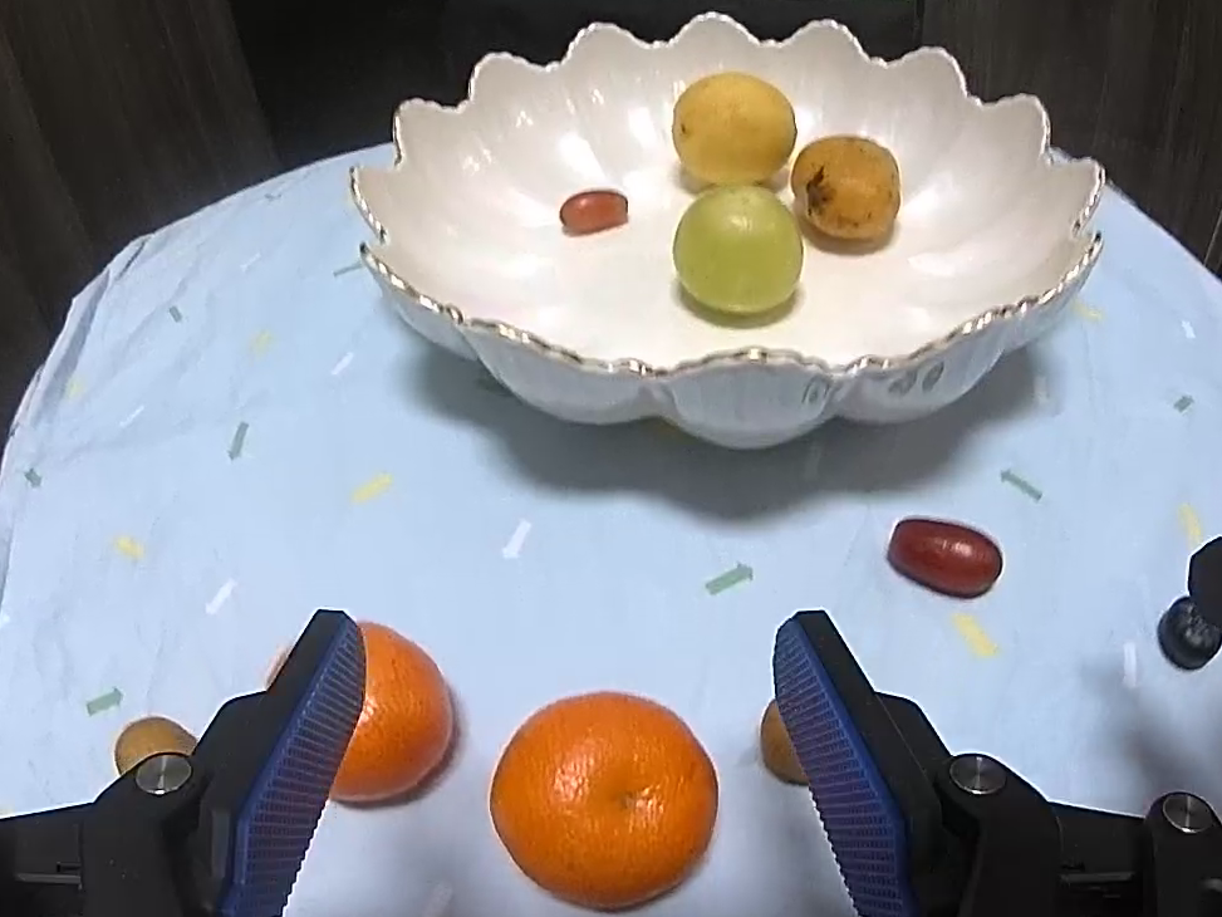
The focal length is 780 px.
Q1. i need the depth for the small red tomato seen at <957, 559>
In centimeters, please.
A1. 18.9

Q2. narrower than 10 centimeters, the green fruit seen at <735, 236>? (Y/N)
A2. Y

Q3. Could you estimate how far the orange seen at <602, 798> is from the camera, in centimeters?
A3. 13.7

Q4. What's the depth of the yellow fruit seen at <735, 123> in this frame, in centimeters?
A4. 31.1

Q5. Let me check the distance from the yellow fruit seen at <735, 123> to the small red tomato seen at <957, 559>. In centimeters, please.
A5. 20.9

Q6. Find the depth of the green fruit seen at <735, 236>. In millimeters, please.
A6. 257

